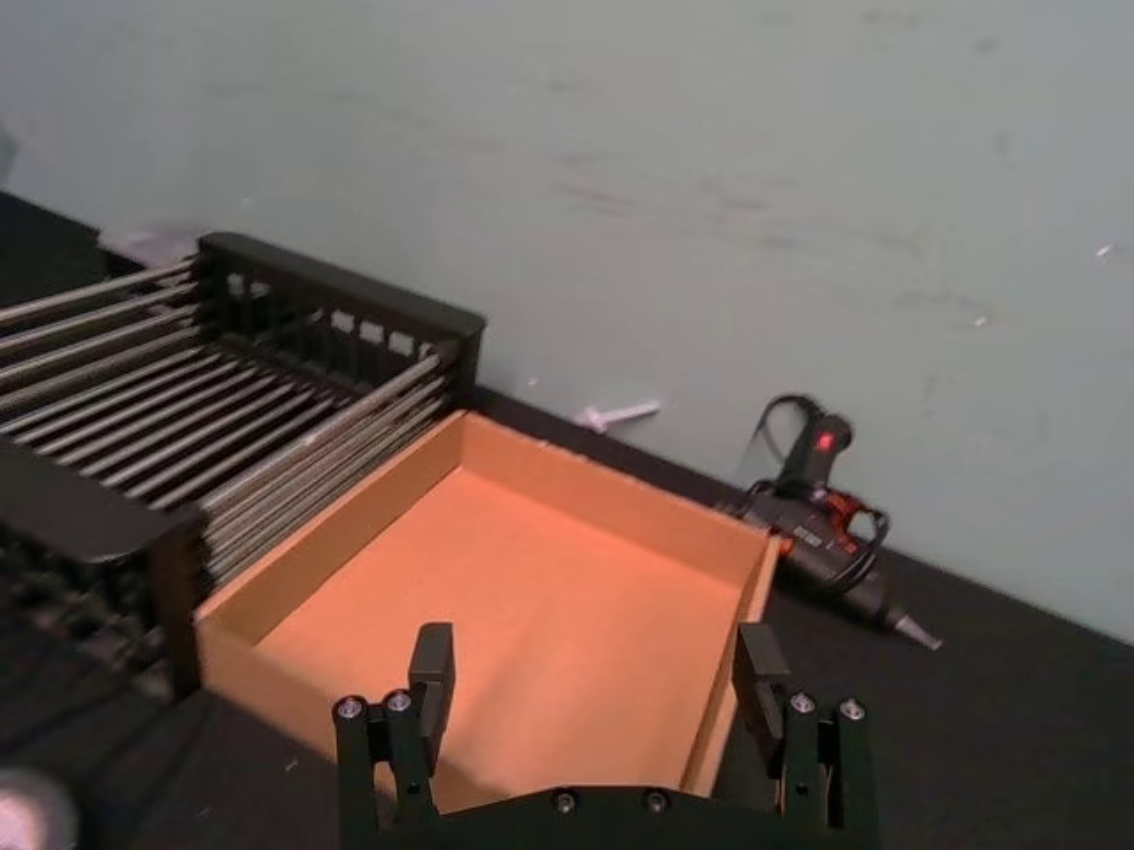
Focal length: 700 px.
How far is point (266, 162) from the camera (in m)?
0.564
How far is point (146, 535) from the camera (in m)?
0.232
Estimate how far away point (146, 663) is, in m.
0.279
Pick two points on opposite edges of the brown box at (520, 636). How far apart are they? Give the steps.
Actual size ≈ 20.2 cm
Endpoints: (285, 541), (729, 721)
Apparent size = √((729 - 285)² + (721 - 541)²) = 479 px
